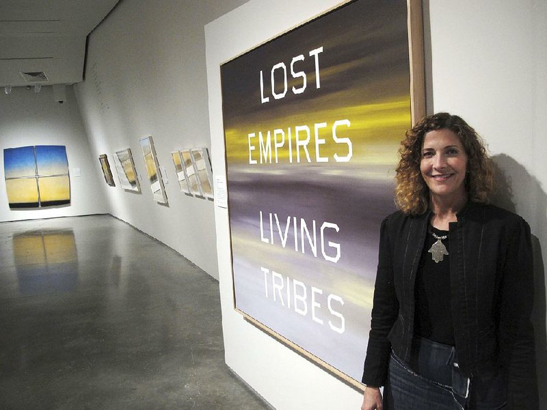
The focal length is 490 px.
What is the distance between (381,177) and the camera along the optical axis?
7.73ft

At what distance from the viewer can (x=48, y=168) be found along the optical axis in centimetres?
1930

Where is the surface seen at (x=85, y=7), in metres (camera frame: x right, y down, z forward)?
(-4.19, -4.42, 11.05)

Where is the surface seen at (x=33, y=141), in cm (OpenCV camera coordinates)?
(-929, -247, 1912)

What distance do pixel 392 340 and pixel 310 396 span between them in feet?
4.65

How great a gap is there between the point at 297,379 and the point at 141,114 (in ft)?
27.8

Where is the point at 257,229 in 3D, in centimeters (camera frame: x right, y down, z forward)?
(-11, 18, 351)

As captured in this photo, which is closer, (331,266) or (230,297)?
(331,266)

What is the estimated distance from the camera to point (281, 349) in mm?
3529

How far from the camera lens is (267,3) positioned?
325 cm

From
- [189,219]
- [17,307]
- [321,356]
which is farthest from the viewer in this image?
[189,219]

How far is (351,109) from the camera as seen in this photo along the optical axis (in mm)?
2488

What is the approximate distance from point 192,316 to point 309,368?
3.33 metres

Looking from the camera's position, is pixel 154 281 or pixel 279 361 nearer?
pixel 279 361

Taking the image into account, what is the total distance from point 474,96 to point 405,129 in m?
0.33

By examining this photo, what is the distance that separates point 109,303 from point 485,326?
6.25 meters

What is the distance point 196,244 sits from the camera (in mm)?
8883

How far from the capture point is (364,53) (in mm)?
2357

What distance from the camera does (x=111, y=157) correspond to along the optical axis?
51.3ft

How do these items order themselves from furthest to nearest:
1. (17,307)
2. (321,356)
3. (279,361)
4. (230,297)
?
(17,307), (230,297), (279,361), (321,356)

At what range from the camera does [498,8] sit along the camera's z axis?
1820mm

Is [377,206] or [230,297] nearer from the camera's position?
[377,206]

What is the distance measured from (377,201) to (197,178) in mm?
5740
